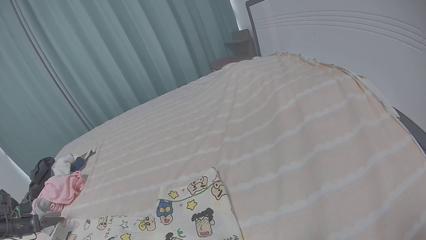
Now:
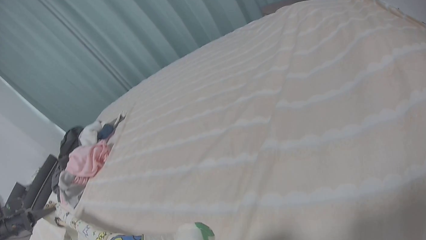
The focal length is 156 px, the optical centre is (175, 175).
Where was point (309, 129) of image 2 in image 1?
[242, 151]
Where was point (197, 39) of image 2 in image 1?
[155, 87]
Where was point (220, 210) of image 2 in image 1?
[196, 202]
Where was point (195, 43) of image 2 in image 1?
[153, 91]
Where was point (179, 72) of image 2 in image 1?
[143, 117]
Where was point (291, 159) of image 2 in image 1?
[234, 167]
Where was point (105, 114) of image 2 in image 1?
[69, 149]
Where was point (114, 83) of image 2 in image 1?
[76, 121]
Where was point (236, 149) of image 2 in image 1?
[199, 168]
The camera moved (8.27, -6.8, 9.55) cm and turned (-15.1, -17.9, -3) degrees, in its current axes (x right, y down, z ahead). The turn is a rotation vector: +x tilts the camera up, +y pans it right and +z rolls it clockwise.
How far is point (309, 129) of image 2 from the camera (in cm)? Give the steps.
Same point in image 1: (242, 151)
Lens distortion: too large to triangulate
Depth by eye ≈ 16.7 cm
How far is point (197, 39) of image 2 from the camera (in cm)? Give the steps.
Same point in image 1: (155, 87)
Lens distortion: too large to triangulate
Depth by eye ≈ 98.8 cm
